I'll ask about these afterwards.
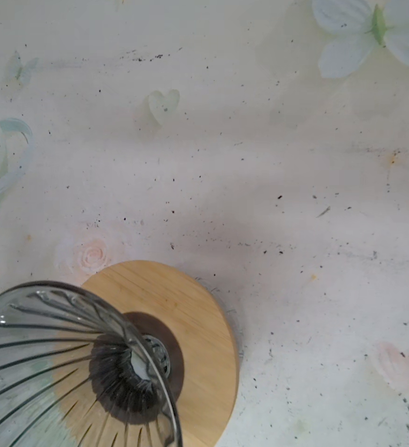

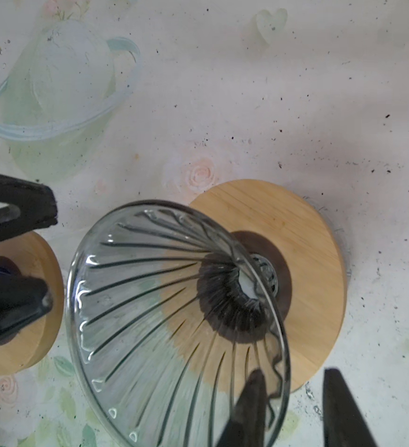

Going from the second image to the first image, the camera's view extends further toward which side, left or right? Right
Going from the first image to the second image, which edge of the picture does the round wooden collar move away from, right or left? Left
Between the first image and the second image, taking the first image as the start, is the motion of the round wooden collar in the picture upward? Yes
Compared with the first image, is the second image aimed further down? Yes
